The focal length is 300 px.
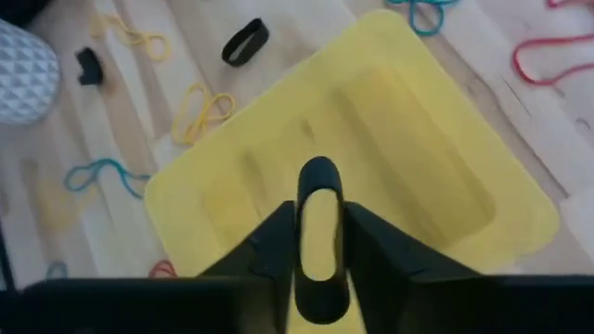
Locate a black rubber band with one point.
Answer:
(317, 223)

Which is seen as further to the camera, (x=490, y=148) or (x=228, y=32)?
(x=228, y=32)

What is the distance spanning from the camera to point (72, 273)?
370mm

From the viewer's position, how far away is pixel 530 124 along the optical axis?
0.766 feet

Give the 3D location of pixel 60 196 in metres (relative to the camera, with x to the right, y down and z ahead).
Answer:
(-0.306, 0.039, 0.390)

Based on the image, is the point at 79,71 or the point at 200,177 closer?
the point at 200,177

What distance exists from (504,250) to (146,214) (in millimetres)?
350

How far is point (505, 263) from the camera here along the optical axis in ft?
0.760

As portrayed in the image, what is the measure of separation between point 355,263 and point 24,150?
521 mm

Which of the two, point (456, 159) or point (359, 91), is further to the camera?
point (359, 91)

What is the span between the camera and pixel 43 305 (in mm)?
35

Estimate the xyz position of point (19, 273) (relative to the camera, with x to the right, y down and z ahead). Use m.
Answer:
(-0.368, 0.143, 0.400)

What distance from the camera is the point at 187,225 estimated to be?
29.3 centimetres

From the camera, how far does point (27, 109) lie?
387 mm

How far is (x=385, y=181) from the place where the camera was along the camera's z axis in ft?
0.865

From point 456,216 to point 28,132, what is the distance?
54.5cm

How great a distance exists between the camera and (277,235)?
0.255 ft

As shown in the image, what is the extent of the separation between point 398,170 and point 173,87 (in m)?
0.264
